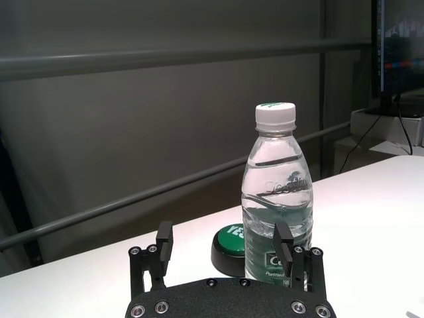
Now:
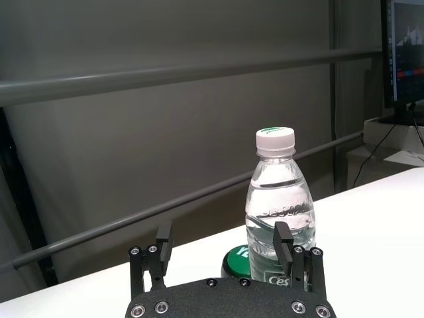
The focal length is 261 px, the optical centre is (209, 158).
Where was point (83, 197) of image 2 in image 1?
[71, 180]
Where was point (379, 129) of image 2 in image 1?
[366, 120]
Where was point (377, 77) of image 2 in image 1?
[365, 69]
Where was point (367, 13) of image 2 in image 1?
[358, 5]
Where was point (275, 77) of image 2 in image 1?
[266, 65]
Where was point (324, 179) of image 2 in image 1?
[312, 168]
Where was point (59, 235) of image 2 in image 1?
[47, 219]
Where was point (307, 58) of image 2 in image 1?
[299, 46]
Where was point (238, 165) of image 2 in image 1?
[227, 152]
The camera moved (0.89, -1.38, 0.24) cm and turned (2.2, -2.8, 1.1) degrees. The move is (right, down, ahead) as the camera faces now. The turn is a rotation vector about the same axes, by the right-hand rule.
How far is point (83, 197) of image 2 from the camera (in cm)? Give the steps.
Same point in image 1: (71, 180)
Lens distortion: small
With the camera's turn undone = (71, 180) rotated by (-2.2, 2.8, -1.1) degrees = (87, 192)
Shift in y = 192 − 197 = -5 px, too small to triangulate
Depth by eye ≈ 76.0 cm
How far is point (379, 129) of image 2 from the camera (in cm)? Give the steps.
Same point in image 1: (366, 120)
Lens distortion: small
With the camera's turn undone = (366, 120) rotated by (-2.2, 2.8, -1.1) degrees = (382, 126)
Shift in x = 382 − 379 = 3 px, too small to triangulate
Depth by eye ≈ 103.0 cm
